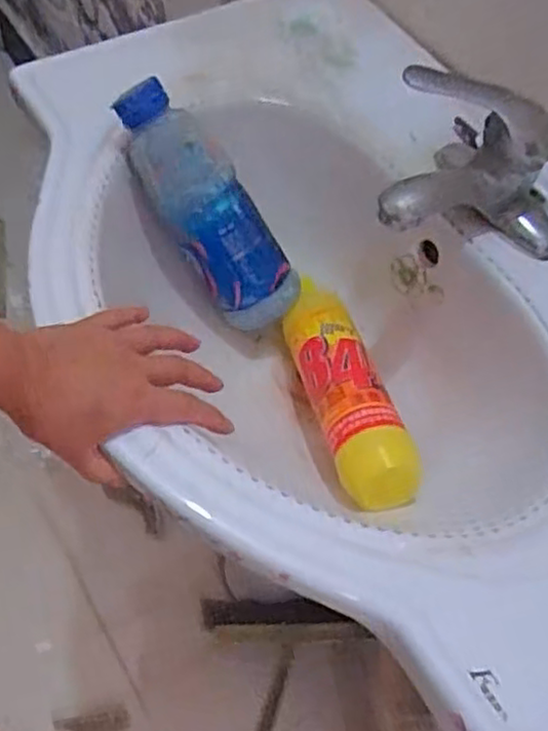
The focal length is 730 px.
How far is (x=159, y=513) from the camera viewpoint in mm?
1246

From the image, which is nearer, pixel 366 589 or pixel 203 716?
pixel 366 589

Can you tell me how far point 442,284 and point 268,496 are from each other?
27.8cm

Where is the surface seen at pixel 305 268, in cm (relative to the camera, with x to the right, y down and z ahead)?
(2.8, -8.9, 67.8)

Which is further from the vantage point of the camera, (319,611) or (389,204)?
(319,611)

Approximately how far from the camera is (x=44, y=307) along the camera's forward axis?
0.50 metres

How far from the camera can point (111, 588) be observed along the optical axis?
1224 millimetres

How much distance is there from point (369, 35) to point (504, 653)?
1.808ft

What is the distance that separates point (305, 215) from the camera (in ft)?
2.19

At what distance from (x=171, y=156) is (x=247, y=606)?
82.4 cm

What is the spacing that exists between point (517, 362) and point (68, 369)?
0.33 meters

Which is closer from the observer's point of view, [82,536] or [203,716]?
[203,716]

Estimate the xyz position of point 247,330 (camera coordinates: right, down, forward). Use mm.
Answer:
(-24, -31, 643)

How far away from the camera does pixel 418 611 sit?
1.351 ft

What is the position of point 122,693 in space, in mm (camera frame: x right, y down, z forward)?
(-246, 532, 1139)

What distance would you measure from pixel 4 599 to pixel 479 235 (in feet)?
3.39

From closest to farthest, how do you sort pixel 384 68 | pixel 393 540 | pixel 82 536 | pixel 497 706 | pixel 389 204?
1. pixel 497 706
2. pixel 393 540
3. pixel 389 204
4. pixel 384 68
5. pixel 82 536

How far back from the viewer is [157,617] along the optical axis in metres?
1.20

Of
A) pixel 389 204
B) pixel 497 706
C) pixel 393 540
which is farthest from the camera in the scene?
pixel 389 204

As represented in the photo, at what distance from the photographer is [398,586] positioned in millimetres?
418

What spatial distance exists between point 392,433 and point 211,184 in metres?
0.24

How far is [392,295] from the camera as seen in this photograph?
66.0cm

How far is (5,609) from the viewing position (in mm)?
1217
